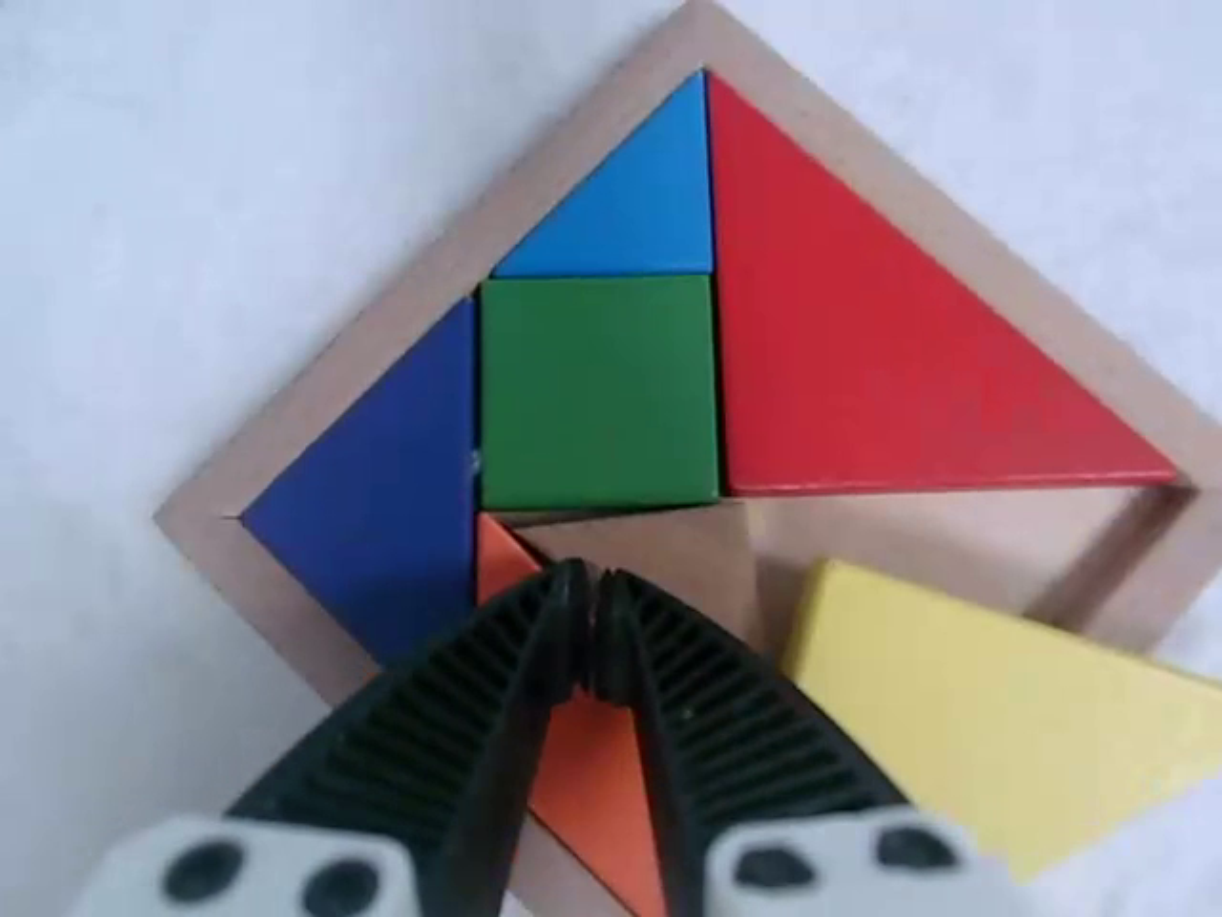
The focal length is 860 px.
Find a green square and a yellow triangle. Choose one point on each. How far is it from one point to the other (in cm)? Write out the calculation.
Green square: at (596, 367), depth ≈ 13.1 cm
Yellow triangle: at (1020, 730), depth ≈ 11.9 cm
Offset across the image ≈ 7.8 cm
Depth offset = 13.1 - 11.9 = 1.2 cm
Total distance = √(offset across the image² + depth offset²) = √(7.8² + 1.2²) = 7.9 cm
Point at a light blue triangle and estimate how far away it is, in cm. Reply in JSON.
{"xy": [638, 214], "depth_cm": 13.4}
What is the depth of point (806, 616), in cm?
12.3
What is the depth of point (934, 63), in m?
0.15
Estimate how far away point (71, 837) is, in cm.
12.9
